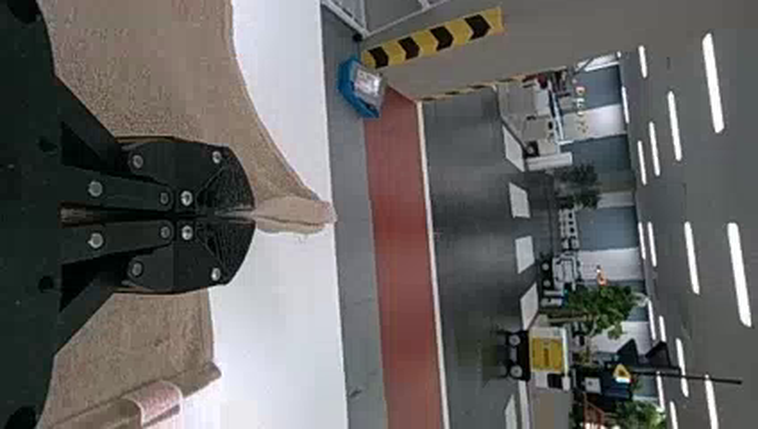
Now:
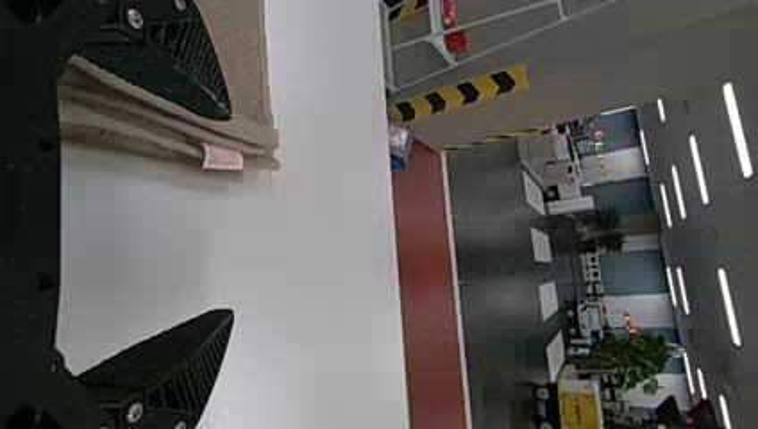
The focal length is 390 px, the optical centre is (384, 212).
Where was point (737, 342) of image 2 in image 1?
[696, 291]
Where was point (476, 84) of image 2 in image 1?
[450, 28]
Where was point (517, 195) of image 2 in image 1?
[496, 151]
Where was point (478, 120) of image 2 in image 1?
[454, 68]
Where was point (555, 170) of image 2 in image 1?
[535, 126]
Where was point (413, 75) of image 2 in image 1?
[386, 19]
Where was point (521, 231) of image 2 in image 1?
[499, 186]
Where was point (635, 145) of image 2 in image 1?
[616, 102]
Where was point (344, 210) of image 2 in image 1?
[265, 119]
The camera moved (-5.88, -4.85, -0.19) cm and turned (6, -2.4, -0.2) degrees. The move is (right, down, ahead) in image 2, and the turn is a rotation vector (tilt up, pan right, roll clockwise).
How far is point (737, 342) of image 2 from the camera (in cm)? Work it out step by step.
In image 1: (696, 291)
Lens distortion: small
Without the rotation = (696, 291) rotated by (-6, 2.4, 0.2) degrees = (733, 340)
Shift in x = 733 − 737 = -4 px, too small to triangulate
Estimated depth ≈ 622.6 cm
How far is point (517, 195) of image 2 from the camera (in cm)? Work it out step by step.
In image 1: (496, 151)
Lens distortion: small
Without the rotation = (496, 151) rotated by (-6, 2.4, 0.2) degrees = (513, 192)
Shift in x = 513 − 517 = -4 px, too small to triangulate
Estimated depth ≈ 566.5 cm
